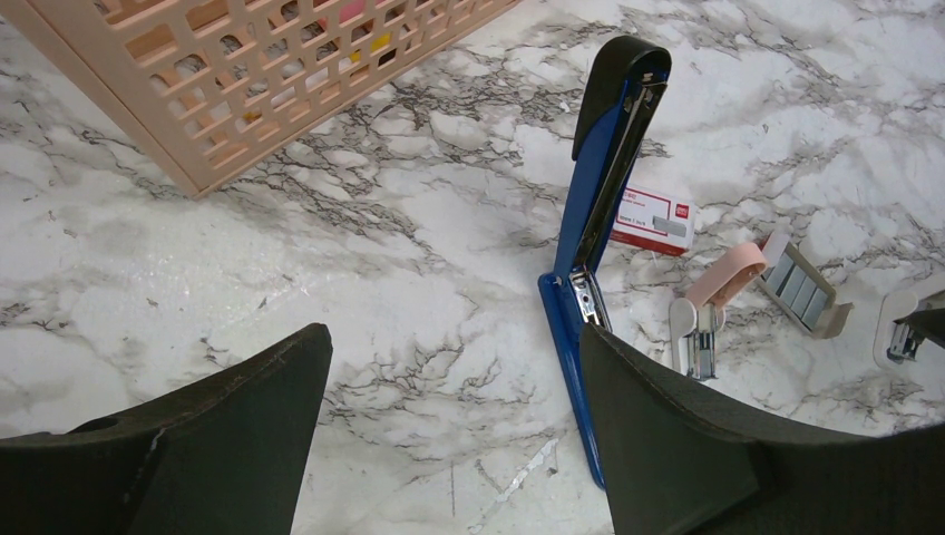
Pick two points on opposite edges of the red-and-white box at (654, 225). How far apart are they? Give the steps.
Real size ≈ 4.0 cm
Opposite edges: (648, 248), (663, 194)
Size in pixels = √((663 − 648)² + (248 − 194)²) = 56 px
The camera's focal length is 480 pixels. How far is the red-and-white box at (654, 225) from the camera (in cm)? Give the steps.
Depth = focal length × real size / size in pixels = 480 × 4.0 / 56 = 34.3 cm
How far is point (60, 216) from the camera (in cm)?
25.1
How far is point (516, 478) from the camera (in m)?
0.303
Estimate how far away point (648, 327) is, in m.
0.343
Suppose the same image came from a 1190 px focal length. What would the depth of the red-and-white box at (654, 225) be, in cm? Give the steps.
Depth = focal length × real size / size in pixels = 1190 × 4.0 / 56 = 85.0 cm
